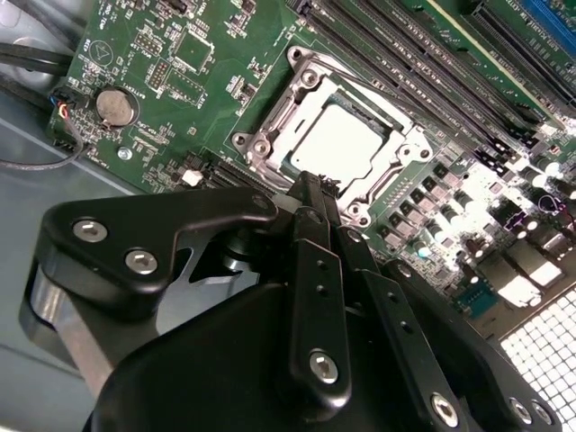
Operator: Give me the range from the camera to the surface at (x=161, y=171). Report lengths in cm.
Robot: Somewhere near 21.7 centimeters.
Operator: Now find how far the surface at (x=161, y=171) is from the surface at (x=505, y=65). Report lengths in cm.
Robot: Around 20.4 centimeters, point to point.
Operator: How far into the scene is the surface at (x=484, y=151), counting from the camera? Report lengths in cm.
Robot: 20.8 centimeters.
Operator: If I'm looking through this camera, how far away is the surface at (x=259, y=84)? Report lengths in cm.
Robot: The camera is 19.4 centimeters from the surface at (x=259, y=84).
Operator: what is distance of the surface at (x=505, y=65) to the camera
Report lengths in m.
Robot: 0.189 meters, roughly.
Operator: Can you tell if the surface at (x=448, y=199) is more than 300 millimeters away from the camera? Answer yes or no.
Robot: No
